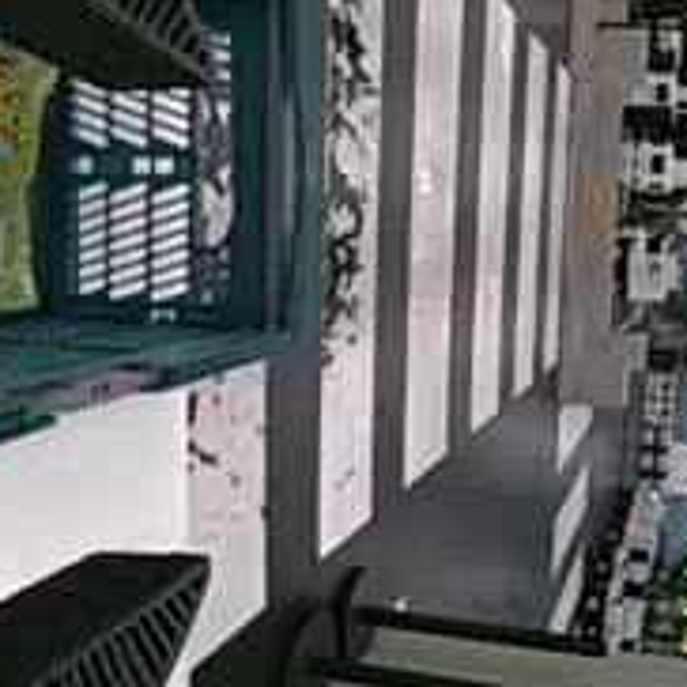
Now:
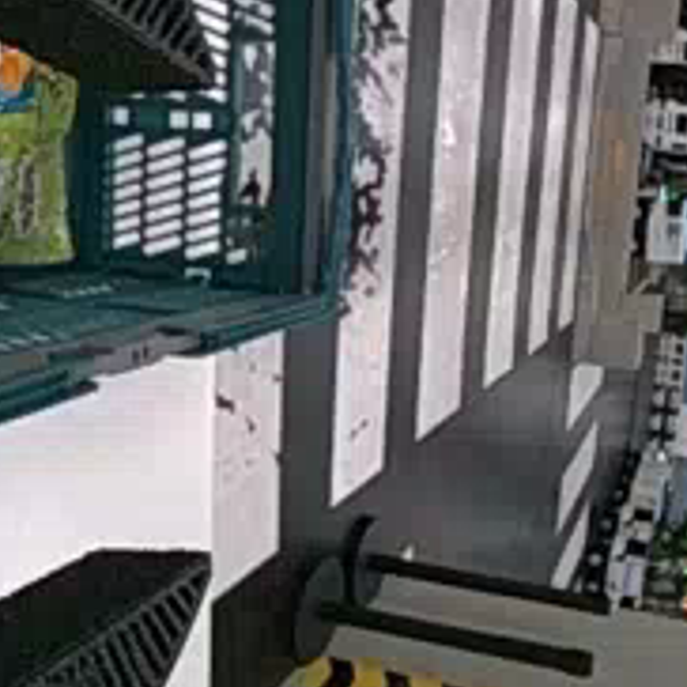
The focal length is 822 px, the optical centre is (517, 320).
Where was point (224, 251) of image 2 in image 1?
[191, 293]
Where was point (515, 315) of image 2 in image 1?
[499, 358]
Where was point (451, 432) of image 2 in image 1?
[439, 478]
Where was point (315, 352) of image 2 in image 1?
[298, 405]
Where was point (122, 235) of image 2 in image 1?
[87, 282]
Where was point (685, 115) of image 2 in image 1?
[659, 155]
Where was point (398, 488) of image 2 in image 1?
[387, 538]
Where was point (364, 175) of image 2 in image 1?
[341, 224]
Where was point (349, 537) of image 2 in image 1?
[338, 589]
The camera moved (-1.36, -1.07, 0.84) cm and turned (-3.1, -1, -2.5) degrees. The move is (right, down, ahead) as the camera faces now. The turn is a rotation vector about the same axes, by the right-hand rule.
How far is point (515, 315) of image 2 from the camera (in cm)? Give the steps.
In image 1: (499, 358)
Lens distortion: small
Without the rotation = (499, 358) rotated by (3.1, 1, 2.5) degrees = (513, 313)
Shift in x = 513 - 515 = -2 px, too small to triangulate
Depth ≈ 470.0 cm
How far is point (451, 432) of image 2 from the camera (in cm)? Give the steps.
In image 1: (439, 478)
Lens distortion: small
Without the rotation = (439, 478) rotated by (3.1, 1, 2.5) degrees = (448, 429)
Shift in x = 448 - 451 = -3 px, too small to triangulate
Depth ≈ 376.3 cm
